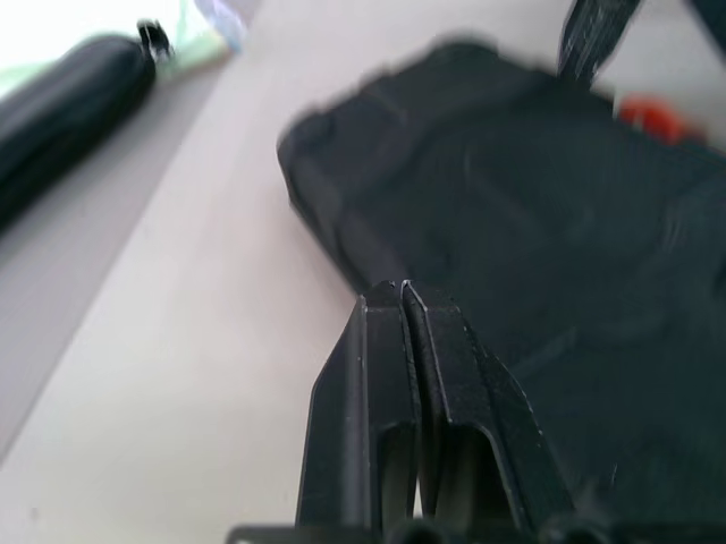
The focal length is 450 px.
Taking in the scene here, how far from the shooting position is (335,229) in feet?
0.64

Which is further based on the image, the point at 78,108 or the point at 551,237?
the point at 78,108

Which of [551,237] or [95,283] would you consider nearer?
[551,237]

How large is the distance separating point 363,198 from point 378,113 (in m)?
0.06

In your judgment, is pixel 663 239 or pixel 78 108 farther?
pixel 78 108

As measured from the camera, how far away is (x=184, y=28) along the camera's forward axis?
1.477 ft

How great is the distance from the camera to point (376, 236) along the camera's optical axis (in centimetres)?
17.9

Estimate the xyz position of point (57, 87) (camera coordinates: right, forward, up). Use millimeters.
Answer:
(-244, 354, 150)

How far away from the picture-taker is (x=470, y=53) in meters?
0.23

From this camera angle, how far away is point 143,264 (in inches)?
10.62

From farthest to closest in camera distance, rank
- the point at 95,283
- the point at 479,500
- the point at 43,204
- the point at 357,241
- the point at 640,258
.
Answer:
the point at 43,204 > the point at 95,283 > the point at 357,241 > the point at 640,258 > the point at 479,500

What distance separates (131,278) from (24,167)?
149 mm

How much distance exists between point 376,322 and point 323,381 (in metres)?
0.01

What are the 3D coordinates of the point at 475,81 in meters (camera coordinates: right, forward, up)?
(0.055, 0.217, 0.095)

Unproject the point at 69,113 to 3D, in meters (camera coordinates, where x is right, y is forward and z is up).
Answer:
(-0.228, 0.344, 0.126)

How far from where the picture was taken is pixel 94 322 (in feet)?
0.83

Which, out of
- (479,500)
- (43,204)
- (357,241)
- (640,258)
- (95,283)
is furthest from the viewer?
(43,204)

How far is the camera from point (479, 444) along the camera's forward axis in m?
0.06

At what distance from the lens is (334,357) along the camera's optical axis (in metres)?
0.07

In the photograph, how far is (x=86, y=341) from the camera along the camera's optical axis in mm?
245

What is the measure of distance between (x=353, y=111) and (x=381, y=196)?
63 mm
